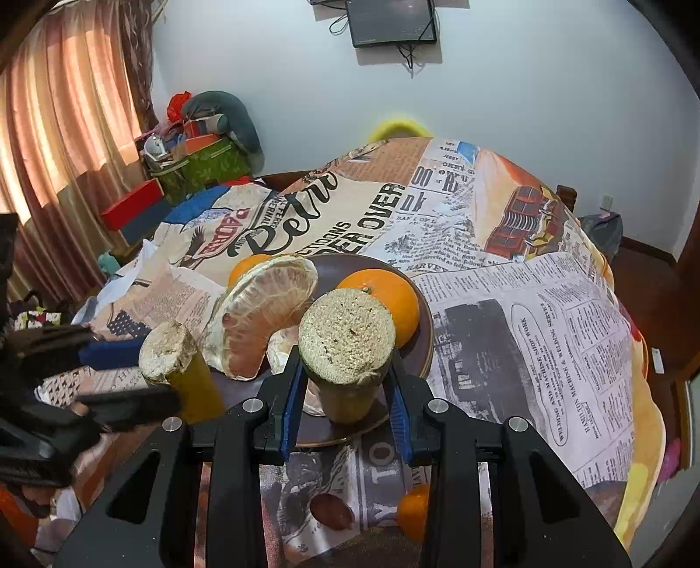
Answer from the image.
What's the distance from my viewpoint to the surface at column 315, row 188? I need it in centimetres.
It's 46.1 cm away.

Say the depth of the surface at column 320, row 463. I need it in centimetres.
Its depth is about 14.8 cm.

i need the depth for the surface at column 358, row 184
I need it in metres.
It's 0.477 m away.

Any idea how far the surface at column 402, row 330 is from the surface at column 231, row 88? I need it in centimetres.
Straight line: 182.2 cm.

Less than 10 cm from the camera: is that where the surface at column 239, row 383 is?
no

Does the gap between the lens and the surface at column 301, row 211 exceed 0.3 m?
yes

